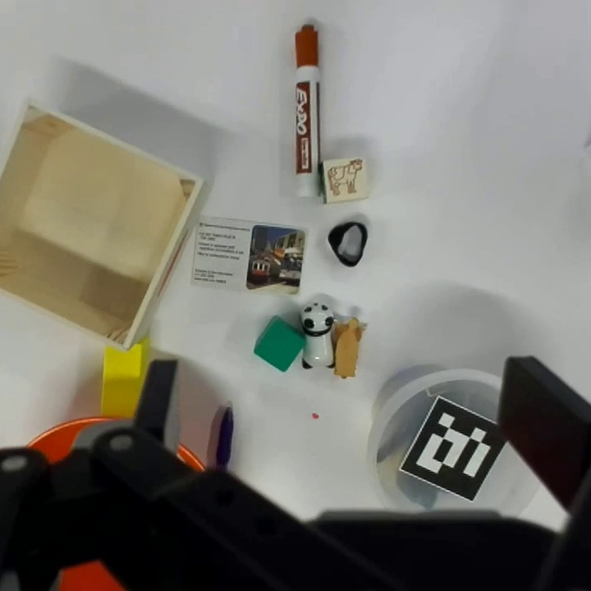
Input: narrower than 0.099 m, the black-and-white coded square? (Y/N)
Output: Y
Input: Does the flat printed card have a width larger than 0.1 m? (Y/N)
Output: N
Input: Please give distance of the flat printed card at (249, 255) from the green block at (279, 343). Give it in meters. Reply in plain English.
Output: approx 0.074 m
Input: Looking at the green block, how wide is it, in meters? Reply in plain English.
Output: Probably around 0.032 m.
